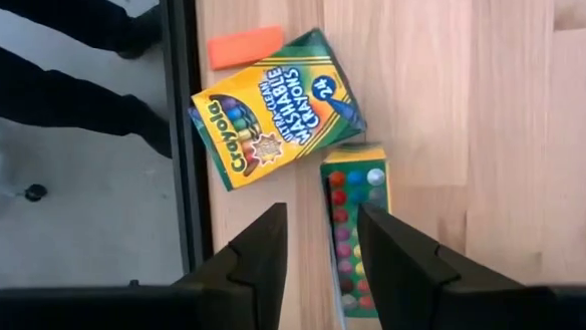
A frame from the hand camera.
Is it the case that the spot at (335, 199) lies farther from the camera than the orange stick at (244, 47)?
No
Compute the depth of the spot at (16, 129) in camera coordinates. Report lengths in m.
Somewhere near 1.339 m.
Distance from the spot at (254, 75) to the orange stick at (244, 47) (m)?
It's about 0.031 m.
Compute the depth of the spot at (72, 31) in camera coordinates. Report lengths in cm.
90.8 cm or so.
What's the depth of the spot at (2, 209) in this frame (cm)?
141.2 cm, roughly.
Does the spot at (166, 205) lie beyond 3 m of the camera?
No
